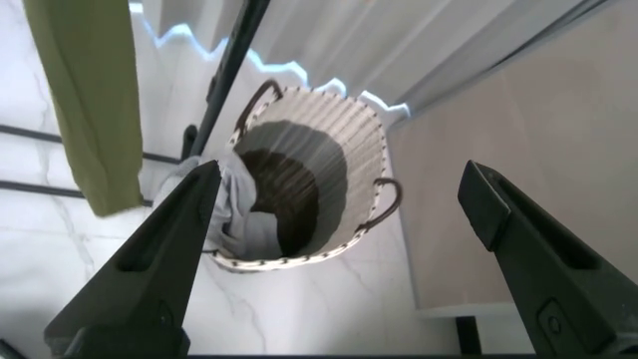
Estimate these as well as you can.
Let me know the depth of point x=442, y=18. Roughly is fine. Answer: 106 centimetres
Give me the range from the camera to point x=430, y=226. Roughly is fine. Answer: 122 centimetres
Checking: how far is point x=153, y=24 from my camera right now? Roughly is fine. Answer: 106 centimetres
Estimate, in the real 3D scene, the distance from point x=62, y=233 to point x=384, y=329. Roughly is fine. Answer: 99 centimetres
